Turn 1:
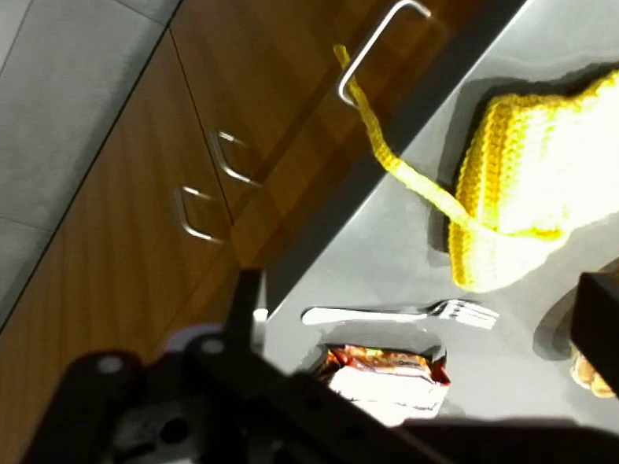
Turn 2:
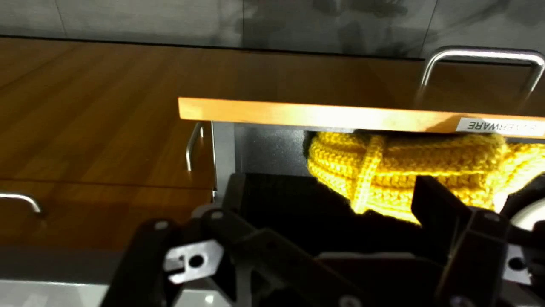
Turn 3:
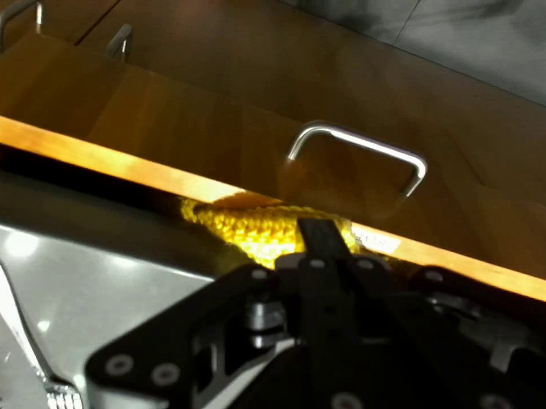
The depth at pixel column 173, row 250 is 9 inches.
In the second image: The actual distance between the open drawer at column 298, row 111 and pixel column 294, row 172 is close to 6 inches.
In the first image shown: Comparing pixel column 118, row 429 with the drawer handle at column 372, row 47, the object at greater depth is the drawer handle at column 372, row 47.
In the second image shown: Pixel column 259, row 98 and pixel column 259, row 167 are 6 inches apart.
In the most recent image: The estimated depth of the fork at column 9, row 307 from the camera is 10 inches.
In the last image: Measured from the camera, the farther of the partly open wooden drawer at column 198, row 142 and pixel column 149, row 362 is the partly open wooden drawer at column 198, row 142.
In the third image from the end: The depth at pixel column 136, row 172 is 44 inches.
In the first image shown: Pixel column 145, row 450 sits 4 inches from the camera.
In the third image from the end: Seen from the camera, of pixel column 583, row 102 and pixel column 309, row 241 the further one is pixel column 309, row 241.
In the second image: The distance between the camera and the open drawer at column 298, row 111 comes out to 9 inches.
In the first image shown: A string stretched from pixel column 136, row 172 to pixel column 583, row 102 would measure 35 inches.
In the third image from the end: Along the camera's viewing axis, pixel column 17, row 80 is 52 inches out.
